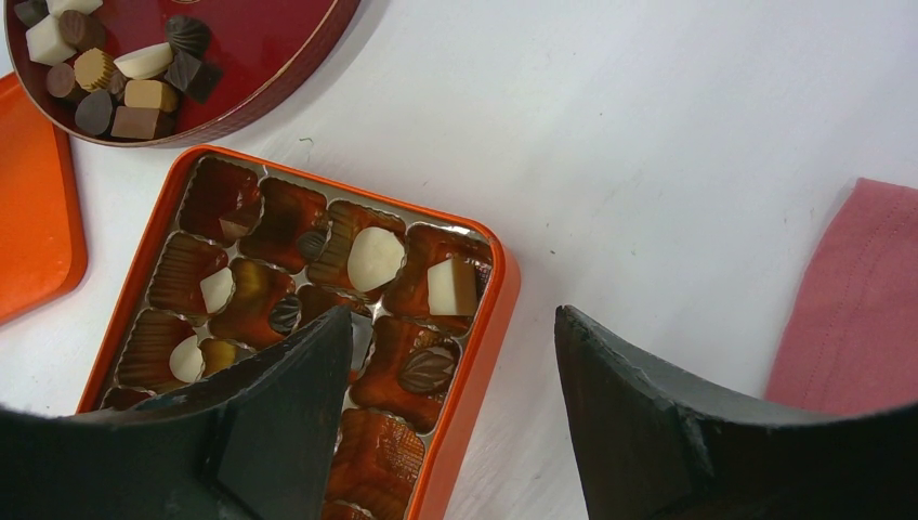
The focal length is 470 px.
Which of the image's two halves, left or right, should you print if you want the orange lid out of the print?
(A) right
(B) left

(A) right

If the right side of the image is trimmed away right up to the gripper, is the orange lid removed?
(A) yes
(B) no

(B) no

